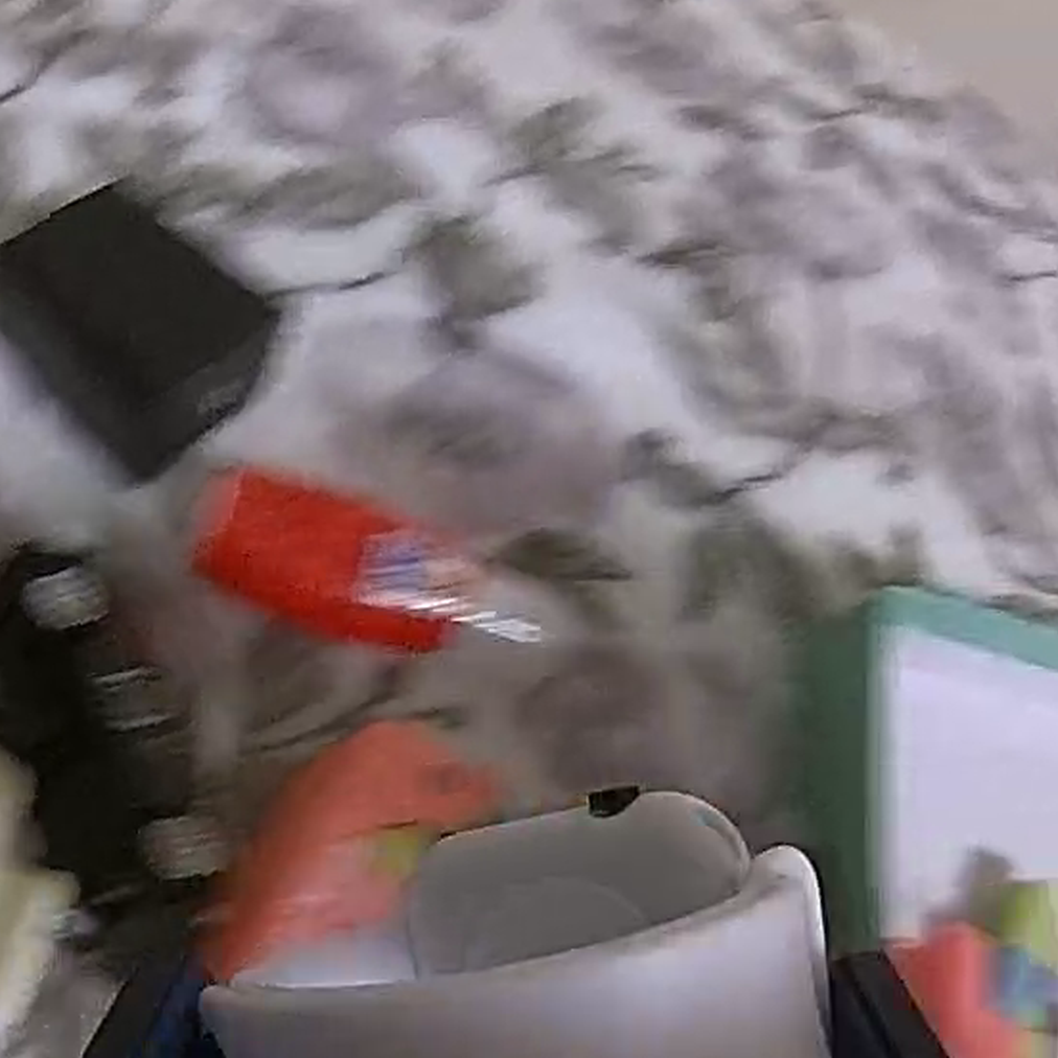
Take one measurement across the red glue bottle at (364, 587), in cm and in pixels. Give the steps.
Physical span ≈ 2.7 cm
Endpoints: (345, 645), (390, 510)
Apparent span = sqrt((390 - 345)^2 + (645 - 510)^2) = 142 px
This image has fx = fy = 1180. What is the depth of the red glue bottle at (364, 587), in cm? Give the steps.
Depth = focal length * physical span / apparent span = 1180 * 2.7 / 142 = 22.4 cm
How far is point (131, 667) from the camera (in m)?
0.18
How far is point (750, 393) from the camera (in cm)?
30.2
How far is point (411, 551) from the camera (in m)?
0.22
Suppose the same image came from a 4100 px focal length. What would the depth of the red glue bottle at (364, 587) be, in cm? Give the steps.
Depth = focal length * physical span / apparent span = 4100 * 2.7 / 142 = 78.0 cm
